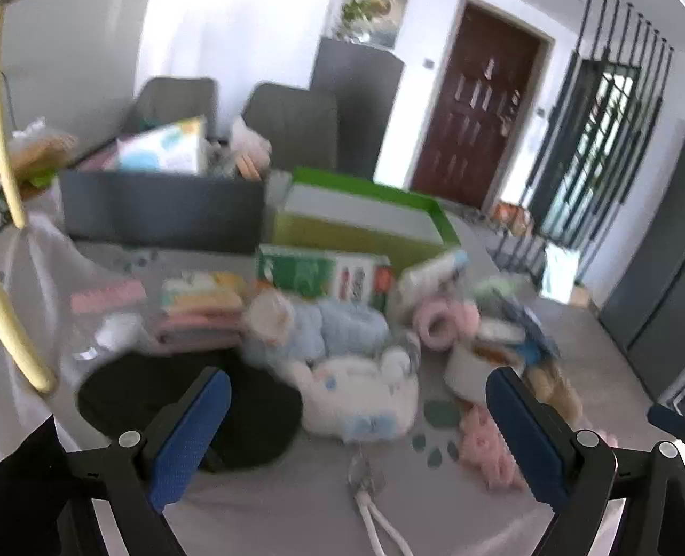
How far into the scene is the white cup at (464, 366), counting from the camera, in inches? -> 12.0 in or so.
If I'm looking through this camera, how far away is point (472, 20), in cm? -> Around 213.1 cm.
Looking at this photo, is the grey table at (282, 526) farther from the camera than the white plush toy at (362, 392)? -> no
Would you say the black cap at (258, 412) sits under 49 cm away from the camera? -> yes
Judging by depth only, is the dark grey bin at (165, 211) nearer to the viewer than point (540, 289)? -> yes
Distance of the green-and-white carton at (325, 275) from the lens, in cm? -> Maybe 35.0 cm.
